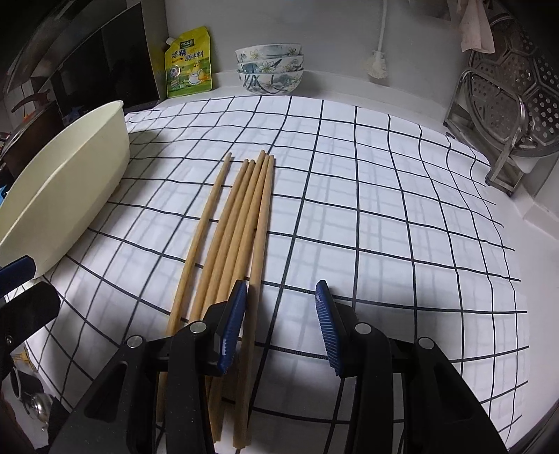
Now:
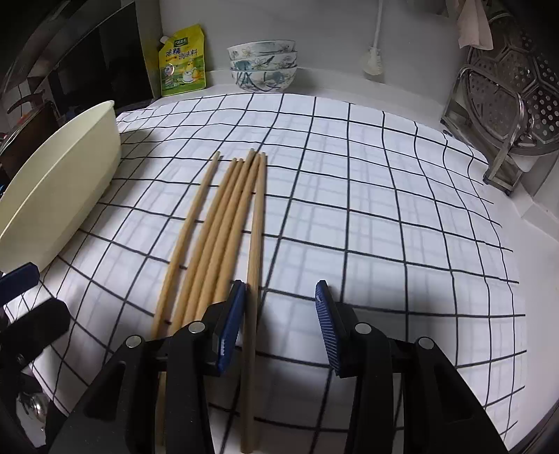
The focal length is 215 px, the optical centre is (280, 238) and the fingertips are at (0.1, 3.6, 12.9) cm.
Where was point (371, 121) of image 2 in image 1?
[377, 124]
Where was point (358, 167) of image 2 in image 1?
[366, 169]
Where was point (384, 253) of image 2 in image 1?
[393, 251]
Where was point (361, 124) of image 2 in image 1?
[368, 127]
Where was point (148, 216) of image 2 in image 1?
[161, 215]
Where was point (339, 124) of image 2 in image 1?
[346, 127]
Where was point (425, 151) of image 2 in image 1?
[429, 153]
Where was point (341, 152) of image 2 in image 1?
[349, 154]
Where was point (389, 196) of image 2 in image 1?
[396, 197]
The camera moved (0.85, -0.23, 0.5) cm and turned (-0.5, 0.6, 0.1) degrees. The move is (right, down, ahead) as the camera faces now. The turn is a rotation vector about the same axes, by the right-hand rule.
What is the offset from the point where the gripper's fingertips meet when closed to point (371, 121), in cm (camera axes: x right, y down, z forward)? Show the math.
Same point in image 1: (377, 124)
Lens distortion: too large to triangulate
Depth: about 23.4 cm
Right of the camera: about 11.9 cm
Down from the camera: about -15.3 cm
Offset = (right, down, depth) - fingertips = (11.9, -15.3, 23.4) - (0.1, 3.6, 12.9) = (11.8, -18.9, 10.5) cm
Would the fingertips close on that exact spot? no
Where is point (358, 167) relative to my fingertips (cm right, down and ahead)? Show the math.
Same point in image 1: (366, 169)
Lens distortion: small
With the camera's turn undone = (366, 169) rotated by (0.5, -0.6, -0.1) degrees = (364, 167)
Disparity in x = 364 - 358 = 6 px, too small to triangulate
Depth: about 20.0 cm
Right of the camera: about 7.9 cm
Down from the camera: about -7.2 cm
Offset = (right, down, depth) - fingertips = (7.9, -7.2, 20.0) - (0.1, 3.6, 12.9) = (7.8, -10.8, 7.1) cm
Would the fingertips close on that exact spot? no
